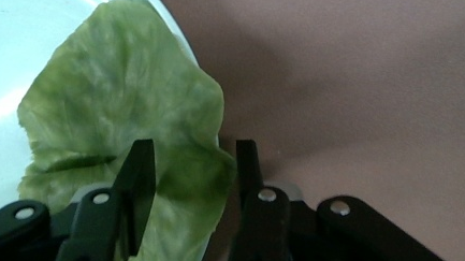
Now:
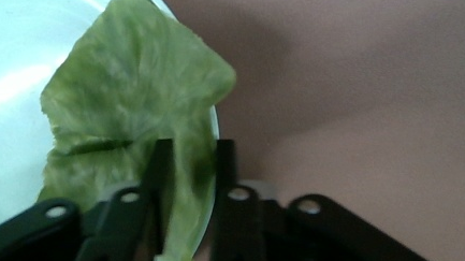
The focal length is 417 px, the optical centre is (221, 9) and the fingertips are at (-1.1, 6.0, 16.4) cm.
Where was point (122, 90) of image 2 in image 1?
[107, 101]
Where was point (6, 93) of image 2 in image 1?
out of view
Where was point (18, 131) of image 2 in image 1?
[8, 138]
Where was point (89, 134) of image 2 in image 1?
[70, 150]
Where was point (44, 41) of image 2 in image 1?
[40, 43]
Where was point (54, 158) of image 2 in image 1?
[31, 174]
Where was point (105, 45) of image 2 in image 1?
[89, 53]
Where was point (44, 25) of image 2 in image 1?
[40, 26]
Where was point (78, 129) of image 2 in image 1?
[58, 144]
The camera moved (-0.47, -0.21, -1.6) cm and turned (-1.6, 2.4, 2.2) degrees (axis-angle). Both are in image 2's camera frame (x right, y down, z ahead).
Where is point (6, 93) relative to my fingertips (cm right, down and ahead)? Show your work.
Same point in image 1: out of view, so can't triangulate
Depth ~ 21.3 cm
Right of the camera ~ -11.1 cm
Down from the camera ~ 4.4 cm
From the fingertips = (right, down, depth) - fingertips = (-11.1, 4.4, 21.3) - (-1.1, 6.0, 16.4) = (-10.0, -1.6, 4.9) cm
Between the fingers? no
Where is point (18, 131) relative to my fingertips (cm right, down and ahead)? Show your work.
Same point in image 1: (8, 138)
Lens distortion: small
Without the rotation = (8, 138) rotated by (1.6, -2.4, -2.2) degrees = (-8, 137)
Shift in x = -8 - 18 = -26 px
Pixels from centre = -8 - 221 = -229 px
Depth = (focal length * move right - pixels from centre * move ahead) / shift = (417 * (-0.47) - (-229) * (-1.6)) / (-26) = (-195.99 - 366.4) / (-26) = -562.39 / (-26) = 21.6 cm
Right of the camera = (x - centre x) * depth / focal length = (18 - 221) * 21.6 / 417 = -10.5 cm
Down from the camera = (y - centre y) * depth / focal length = (131 - 9) * 21.6 / 417 = 6.3 cm
From the fingertips = (right, down, depth) - fingertips = (-10.5, 6.3, 21.6) - (-1.1, 6.0, 16.4) = (-9.4, 0.3, 5.2) cm
Between the fingers? no
